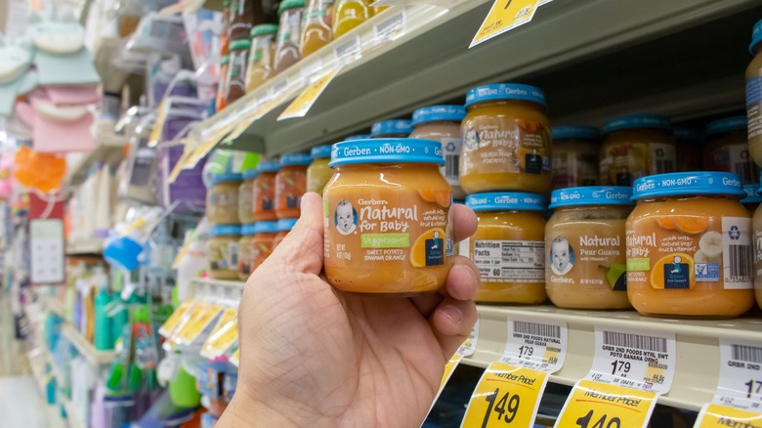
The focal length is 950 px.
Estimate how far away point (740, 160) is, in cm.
54.0
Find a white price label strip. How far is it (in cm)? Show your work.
Position in the image: (634, 359)
Edge pixels: (595, 354), (674, 364)
Size in the image = √((674 - 595)² + (364 - 354)²) = 80 px
Physical size ≈ 3.9 cm
Distance = focal length × physical size / size in the image = 950 × 3.9 / 80 = 46.3 cm
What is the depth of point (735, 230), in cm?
46.0
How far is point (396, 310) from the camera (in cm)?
54.4
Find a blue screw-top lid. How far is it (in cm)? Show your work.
Position in the image: (387, 151)
Edge pixels: (331, 152), (441, 150)
Size in the image = √((441 - 331)² + (152 - 150)²) = 110 px
Physical size ≈ 5.4 cm
Distance = focal length × physical size / size in the image = 950 × 5.4 / 110 = 46.6 cm
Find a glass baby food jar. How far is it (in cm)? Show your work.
Position in the image: (388, 217)
Edge pixels: (386, 139), (388, 293)
Size in the image = √((388 - 386)² + (293 - 139)²) = 154 px
Physical size ≈ 7.5 cm
Distance = focal length × physical size / size in the image = 950 × 7.5 / 154 = 46.3 cm
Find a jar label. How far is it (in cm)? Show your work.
Position in the image: (690, 252)
Edge pixels: (627, 251), (751, 252)
Size in the image = √((751 - 627)² + (252 - 251)²) = 124 px
Physical size ≈ 6.0 cm
Distance = focal length × physical size / size in the image = 950 × 6.0 / 124 = 46.0 cm
